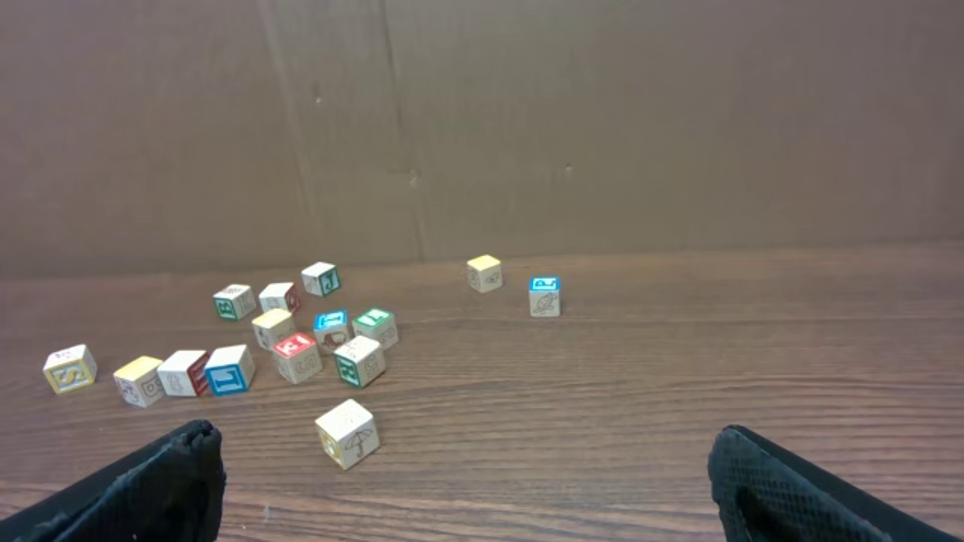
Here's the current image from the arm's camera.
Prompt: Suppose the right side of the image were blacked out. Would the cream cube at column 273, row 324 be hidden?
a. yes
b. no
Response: b.

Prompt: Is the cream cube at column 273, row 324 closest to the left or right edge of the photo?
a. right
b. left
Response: b.

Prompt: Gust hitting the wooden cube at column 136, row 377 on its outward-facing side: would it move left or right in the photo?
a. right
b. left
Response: a.

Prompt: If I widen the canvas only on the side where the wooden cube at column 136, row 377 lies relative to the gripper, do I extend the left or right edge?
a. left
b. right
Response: a.

